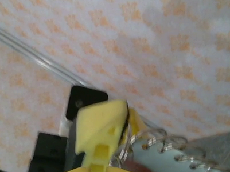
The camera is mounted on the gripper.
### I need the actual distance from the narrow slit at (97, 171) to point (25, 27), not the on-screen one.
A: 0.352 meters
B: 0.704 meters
B: 0.704 meters

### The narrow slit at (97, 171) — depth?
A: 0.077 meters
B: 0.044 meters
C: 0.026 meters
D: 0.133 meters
D: 0.133 meters

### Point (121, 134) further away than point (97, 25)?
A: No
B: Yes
A: No

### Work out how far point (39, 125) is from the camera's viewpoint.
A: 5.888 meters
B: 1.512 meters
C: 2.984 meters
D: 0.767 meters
D: 0.767 meters

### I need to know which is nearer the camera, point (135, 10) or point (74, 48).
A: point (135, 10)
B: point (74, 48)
A: point (135, 10)

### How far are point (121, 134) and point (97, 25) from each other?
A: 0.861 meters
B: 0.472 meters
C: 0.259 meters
B: 0.472 meters

